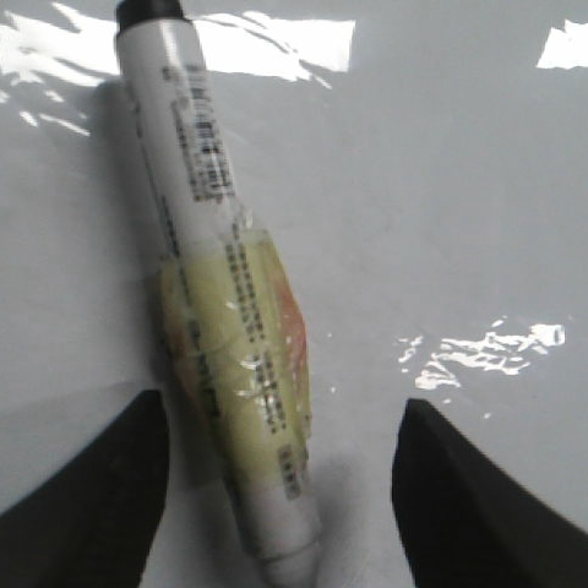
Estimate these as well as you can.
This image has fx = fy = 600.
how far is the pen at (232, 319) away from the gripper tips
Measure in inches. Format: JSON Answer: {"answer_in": 1.0}
